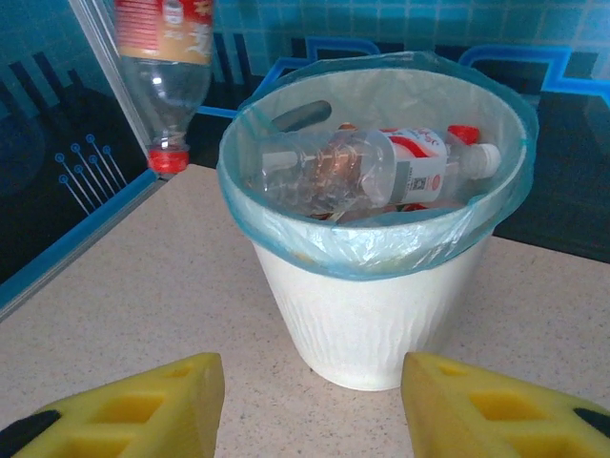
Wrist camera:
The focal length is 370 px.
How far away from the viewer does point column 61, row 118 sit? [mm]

707 mm

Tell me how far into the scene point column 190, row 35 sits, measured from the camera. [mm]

250 mm

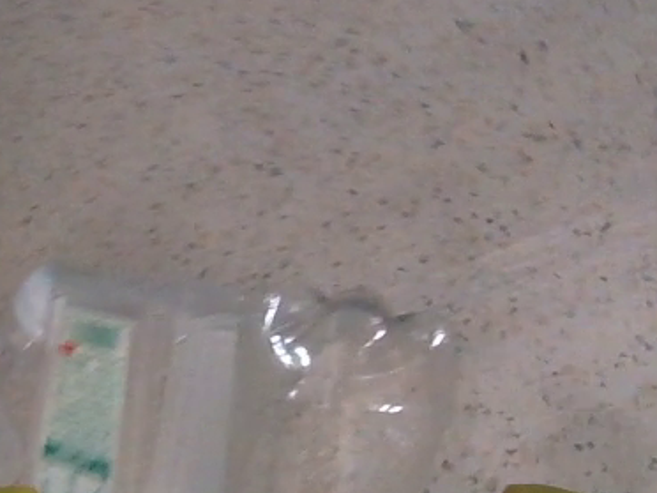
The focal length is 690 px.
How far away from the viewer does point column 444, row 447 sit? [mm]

218 mm

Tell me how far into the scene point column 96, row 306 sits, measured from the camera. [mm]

192 mm

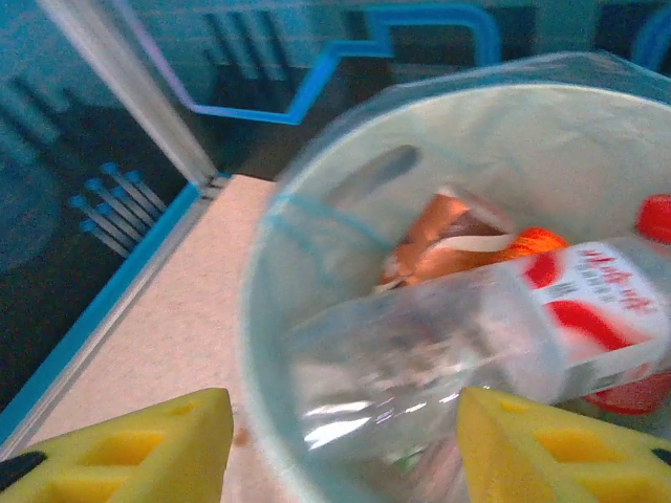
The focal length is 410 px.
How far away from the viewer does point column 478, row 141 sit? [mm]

288 mm

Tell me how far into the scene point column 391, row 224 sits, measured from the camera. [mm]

325 mm

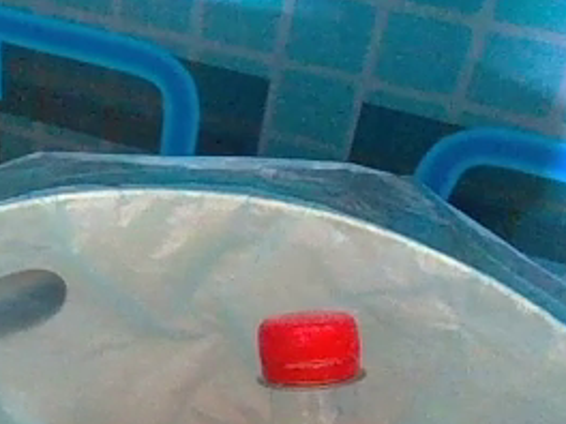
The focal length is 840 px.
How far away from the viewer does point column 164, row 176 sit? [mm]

271 mm

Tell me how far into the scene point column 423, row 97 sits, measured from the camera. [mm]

359 mm

